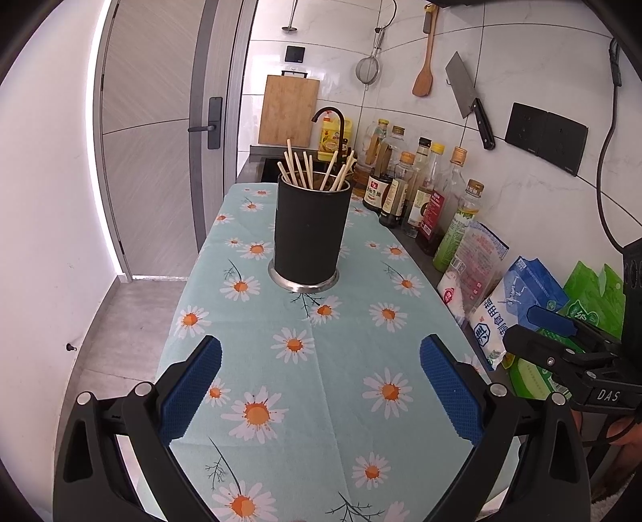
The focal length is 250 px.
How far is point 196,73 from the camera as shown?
2.639 feet

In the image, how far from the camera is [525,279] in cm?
28.3

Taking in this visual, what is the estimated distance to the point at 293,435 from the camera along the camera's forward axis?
0.687 feet

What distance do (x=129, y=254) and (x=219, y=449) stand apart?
169.4cm

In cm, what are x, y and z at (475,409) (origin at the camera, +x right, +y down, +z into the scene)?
(4.7, 4.3, 5.6)

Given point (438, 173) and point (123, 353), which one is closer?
point (438, 173)

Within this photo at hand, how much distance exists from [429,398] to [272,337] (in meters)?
0.21

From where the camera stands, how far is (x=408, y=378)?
28.2 cm

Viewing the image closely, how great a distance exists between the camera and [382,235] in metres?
0.58

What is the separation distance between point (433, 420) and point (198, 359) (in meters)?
0.28

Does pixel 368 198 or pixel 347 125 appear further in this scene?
pixel 347 125

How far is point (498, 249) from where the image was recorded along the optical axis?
0.30 metres

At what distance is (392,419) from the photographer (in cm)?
23.5

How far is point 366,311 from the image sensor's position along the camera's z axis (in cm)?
36.9

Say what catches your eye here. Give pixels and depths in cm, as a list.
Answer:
- grey door [160, 132]: 94.6 cm

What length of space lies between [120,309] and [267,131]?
1.43 metres

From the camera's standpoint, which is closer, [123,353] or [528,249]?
[528,249]

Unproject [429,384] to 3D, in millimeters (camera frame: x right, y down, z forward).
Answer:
(138, 150, 276)
